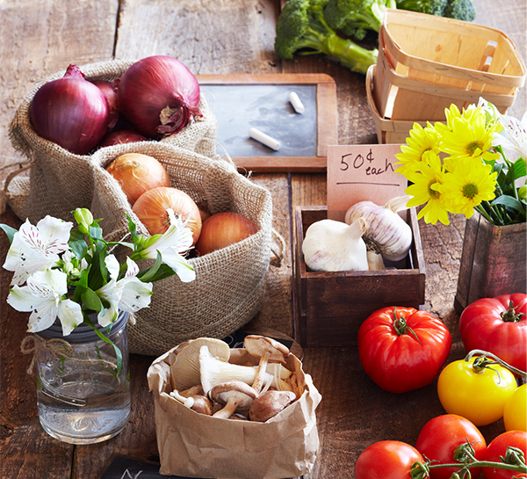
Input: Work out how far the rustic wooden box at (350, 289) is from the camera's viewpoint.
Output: approx. 945 millimetres
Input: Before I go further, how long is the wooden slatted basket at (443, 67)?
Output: approx. 185 millimetres
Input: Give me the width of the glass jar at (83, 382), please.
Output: approx. 84 millimetres
